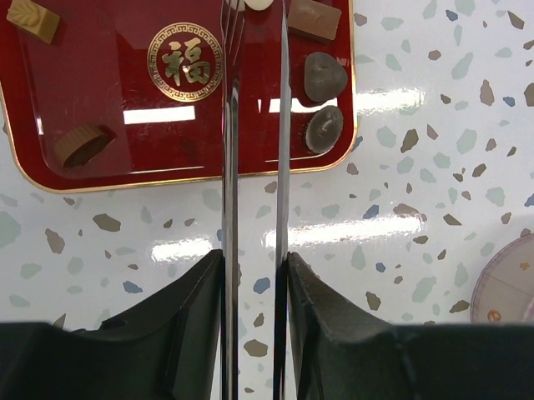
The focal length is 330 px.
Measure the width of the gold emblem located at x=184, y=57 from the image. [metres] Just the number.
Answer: 0.053
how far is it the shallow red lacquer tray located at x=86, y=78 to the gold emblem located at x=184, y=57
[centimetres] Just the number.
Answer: 7.2
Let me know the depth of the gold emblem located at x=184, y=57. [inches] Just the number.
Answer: 9.2
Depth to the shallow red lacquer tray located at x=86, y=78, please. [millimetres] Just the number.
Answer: 231
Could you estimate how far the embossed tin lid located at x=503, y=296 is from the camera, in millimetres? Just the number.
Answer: 260
